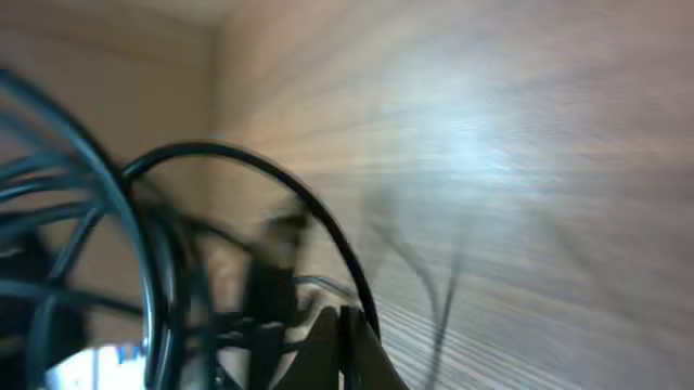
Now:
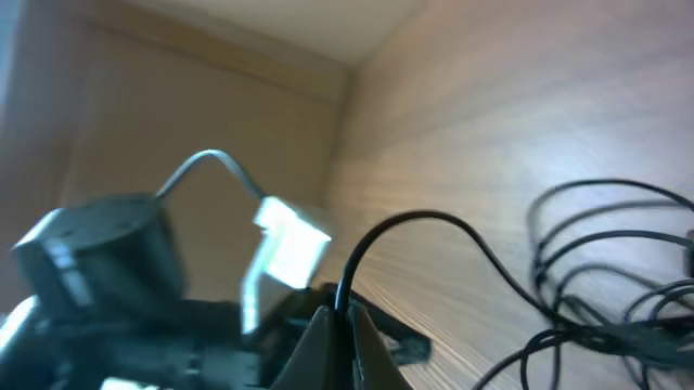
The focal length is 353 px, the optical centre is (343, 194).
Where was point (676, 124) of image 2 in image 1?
[472, 36]
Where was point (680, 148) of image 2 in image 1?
[477, 58]
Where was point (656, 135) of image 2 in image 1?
[461, 49]
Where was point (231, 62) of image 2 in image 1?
[59, 26]
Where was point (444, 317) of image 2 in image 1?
[323, 261]
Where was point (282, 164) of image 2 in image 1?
[151, 141]
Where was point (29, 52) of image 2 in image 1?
out of view
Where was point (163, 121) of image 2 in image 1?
out of view
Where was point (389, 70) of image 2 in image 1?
[248, 25]
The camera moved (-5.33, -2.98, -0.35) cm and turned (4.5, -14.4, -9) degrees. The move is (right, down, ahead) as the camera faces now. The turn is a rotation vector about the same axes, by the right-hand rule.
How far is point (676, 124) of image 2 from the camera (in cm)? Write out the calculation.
Match in image 1: (472, 36)
Lens distortion: small
Corrected for the turn = (472, 36) rotated by (-4.5, 14.4, 9) degrees = (604, 80)
Parallax in x = 604 − 676 = -72 px
Pixels from centre = 604 − 343 = 261 px
Depth = (focal length × move right − pixels from centre × move ahead) ÷ parallax = (353 × (-5.33) − 261 × (-0.35)) ÷ (-72) = (-1881.49 − (-91.35)) ÷ (-72) = -1790.14 ÷ (-72) = 24.9 cm
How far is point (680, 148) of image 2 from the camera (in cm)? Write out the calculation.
Match in image 1: (477, 58)
Lens distortion: small
Corrected for the turn = (477, 58) rotated by (-4.5, 14.4, 9) degrees = (607, 104)
Parallax in x = 607 − 680 = -73 px
Pixels from centre = 607 − 343 = 264 px
Depth = (focal length × move right − pixels from centre × move ahead) ÷ parallax = (353 × (-5.33) − 264 × (-0.35)) ÷ (-73) = (-1881.49 − (-92.4)) ÷ (-73) = -1789.09 ÷ (-73) = 24.5 cm
